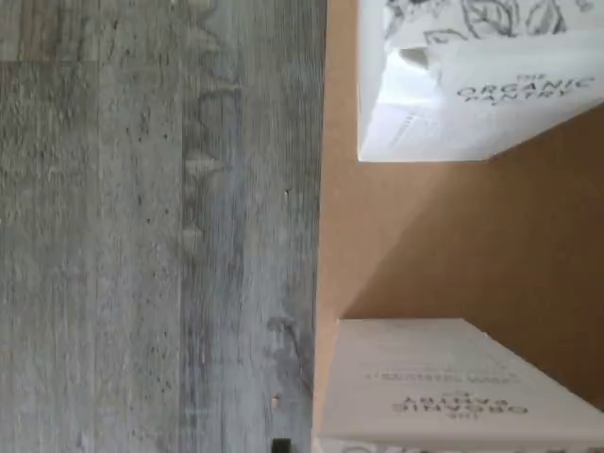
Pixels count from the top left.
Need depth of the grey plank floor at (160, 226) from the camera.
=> 14.6 in.
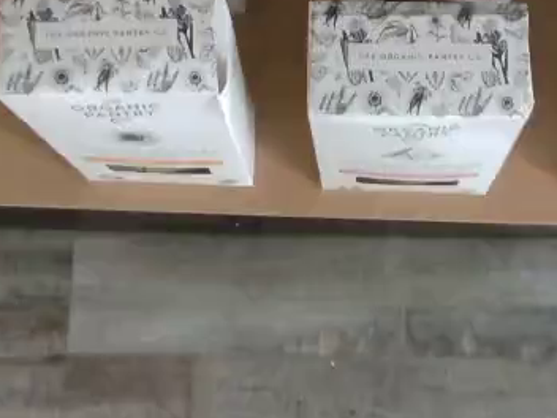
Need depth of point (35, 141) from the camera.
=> 28.3 in.
